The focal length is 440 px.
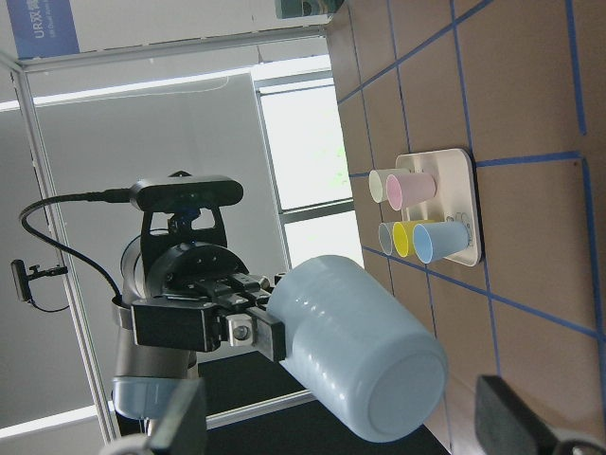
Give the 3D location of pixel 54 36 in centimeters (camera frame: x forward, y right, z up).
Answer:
(128.0, -74.8, 55.3)

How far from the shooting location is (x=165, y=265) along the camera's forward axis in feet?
1.100

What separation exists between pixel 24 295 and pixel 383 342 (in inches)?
54.86

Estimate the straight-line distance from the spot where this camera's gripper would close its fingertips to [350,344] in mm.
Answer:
59

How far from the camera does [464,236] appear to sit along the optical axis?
0.824m

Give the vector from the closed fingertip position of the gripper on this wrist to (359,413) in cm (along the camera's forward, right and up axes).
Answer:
(4.9, 1.3, -3.0)

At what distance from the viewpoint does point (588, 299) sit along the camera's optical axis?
578 millimetres

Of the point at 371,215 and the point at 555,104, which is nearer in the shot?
the point at 555,104

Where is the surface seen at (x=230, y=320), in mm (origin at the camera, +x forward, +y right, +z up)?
(253, -45, -56)

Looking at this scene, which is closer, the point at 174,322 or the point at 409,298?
the point at 174,322

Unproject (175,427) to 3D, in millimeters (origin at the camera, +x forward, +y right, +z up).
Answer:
(114, -35, -53)

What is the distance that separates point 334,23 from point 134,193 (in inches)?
45.77

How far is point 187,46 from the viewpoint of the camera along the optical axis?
1.413 m

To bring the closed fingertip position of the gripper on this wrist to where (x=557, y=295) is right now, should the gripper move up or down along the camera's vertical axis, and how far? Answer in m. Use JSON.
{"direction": "down", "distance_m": 0.042}

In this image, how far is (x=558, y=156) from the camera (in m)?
0.580

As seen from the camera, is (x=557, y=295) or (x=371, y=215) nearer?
(x=557, y=295)

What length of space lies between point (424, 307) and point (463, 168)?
433 millimetres

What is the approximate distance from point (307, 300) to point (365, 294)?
0.033 meters

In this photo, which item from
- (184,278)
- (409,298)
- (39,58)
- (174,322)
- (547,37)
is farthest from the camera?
(39,58)

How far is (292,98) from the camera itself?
2.473m

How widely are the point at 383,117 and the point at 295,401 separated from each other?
1.032m

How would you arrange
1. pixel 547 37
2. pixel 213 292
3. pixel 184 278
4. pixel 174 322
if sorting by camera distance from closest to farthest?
pixel 174 322 → pixel 213 292 → pixel 184 278 → pixel 547 37

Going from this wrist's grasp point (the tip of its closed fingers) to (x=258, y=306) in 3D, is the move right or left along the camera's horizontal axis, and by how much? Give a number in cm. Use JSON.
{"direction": "left", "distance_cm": 4.4}

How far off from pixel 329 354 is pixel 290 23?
4.605 ft

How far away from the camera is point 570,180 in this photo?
0.567 m

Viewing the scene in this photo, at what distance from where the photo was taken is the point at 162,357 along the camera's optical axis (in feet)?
1.194

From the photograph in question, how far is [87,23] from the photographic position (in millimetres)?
1337
